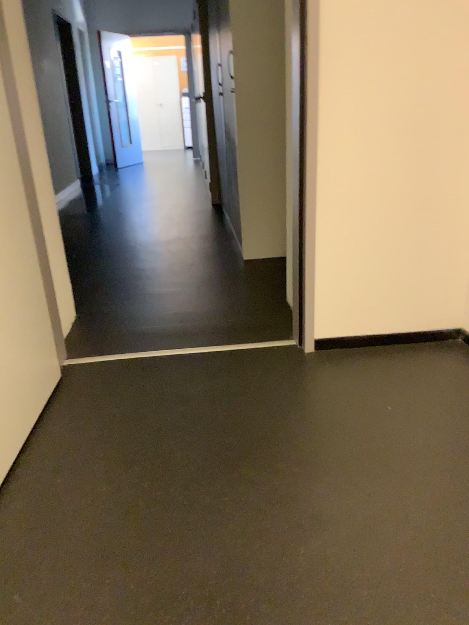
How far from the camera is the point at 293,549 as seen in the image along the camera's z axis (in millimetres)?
1093

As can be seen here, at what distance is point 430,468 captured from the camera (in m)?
1.30

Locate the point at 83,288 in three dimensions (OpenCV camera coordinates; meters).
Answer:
(-0.81, -0.09, 2.78)

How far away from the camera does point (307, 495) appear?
1.23 m

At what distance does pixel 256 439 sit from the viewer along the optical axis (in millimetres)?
1452

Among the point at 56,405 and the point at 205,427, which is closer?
the point at 205,427

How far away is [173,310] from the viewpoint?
2404 millimetres

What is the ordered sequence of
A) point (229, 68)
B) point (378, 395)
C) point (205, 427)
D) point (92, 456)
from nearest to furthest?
point (92, 456)
point (205, 427)
point (378, 395)
point (229, 68)

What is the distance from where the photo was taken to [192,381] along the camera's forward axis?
1782 mm

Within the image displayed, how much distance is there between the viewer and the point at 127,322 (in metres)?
2.30

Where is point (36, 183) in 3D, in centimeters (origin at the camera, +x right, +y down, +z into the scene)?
(-74, -46, 195)

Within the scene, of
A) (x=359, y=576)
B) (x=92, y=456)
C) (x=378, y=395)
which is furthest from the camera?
(x=378, y=395)

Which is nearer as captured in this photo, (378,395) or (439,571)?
(439,571)

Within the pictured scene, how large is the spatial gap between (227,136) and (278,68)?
46 centimetres

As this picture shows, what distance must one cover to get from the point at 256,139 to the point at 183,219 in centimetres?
138

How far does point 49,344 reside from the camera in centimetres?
178

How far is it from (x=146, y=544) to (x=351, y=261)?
117 cm

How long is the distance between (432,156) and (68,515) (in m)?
1.54

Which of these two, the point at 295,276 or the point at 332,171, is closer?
the point at 332,171

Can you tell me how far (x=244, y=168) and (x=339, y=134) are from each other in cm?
133

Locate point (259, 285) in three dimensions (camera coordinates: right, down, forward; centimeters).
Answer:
(13, -10, 268)

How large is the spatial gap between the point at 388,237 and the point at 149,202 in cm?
349

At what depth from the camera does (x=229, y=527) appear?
3.79 ft
